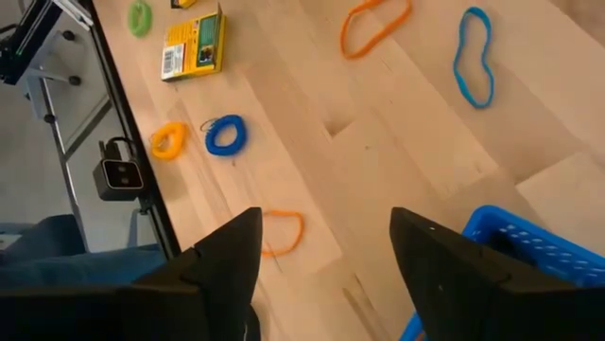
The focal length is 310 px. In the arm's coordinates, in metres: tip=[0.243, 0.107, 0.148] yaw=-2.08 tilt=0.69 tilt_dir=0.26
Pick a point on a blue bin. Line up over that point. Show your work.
Blue bin: at (572, 259)
Going straight down, the gripper lands at: (415, 212)
Offset right in the image ≈ 0.089 m
Offset up in the image ≈ -0.024 m
Image right, in the arm's axes = (cos(yaw), sin(yaw)) = (cos(-2.08), sin(-2.08)) = (-0.487, -0.873)
Image up, in the arm's axes = (-sin(yaw), cos(yaw)) = (0.873, -0.487)
Move = offset right · image right + offset up · image up = 0.089 · (-0.487, -0.873) + (-0.024) · (0.873, -0.487) = (-0.064, -0.066) m
Goal = tip + move = (0.243, 0.107) + (-0.064, -0.066) = (0.179, 0.041) m
Distance to move = √((-0.064)² + (-0.066)²) = 0.092 m
Lined up already (within 0.02 m)? 0.092 ≥ 0.02, so no
